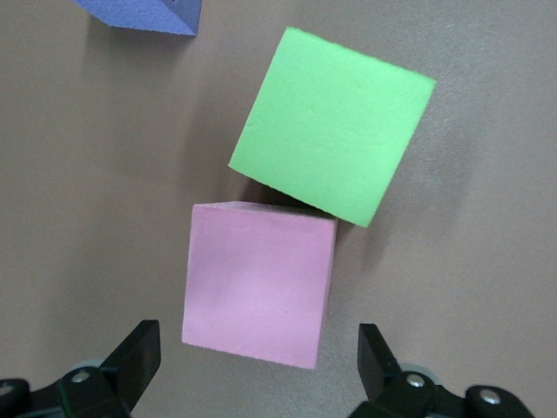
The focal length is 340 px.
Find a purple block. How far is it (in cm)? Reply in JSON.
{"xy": [143, 13], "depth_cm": 17.8}
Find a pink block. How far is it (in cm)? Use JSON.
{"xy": [259, 283], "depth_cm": 14.3}
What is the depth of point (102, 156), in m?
0.218
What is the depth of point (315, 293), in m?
0.139
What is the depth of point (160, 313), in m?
0.219
